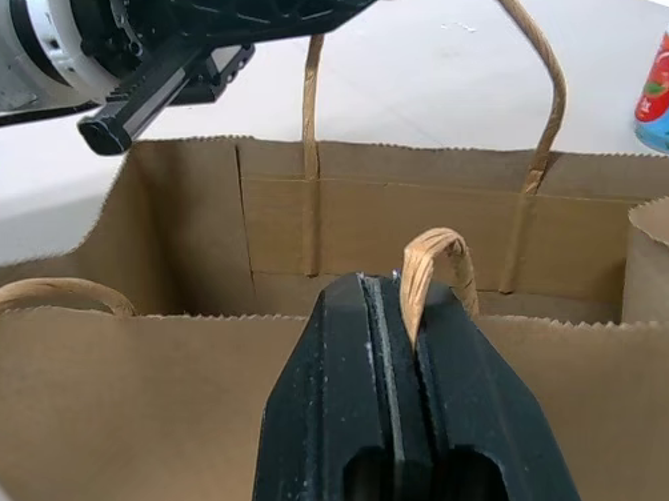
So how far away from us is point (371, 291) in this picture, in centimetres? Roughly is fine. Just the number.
8

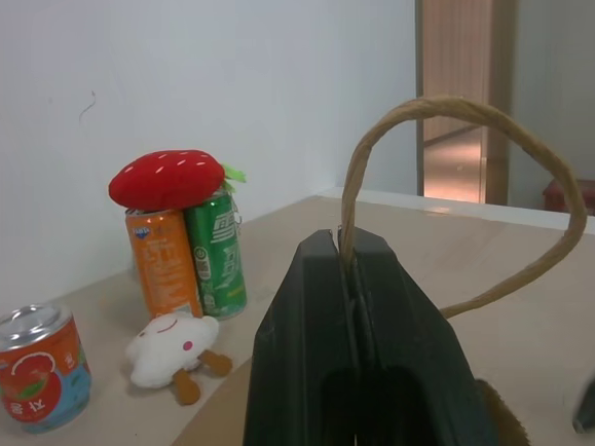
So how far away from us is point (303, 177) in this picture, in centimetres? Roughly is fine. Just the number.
89

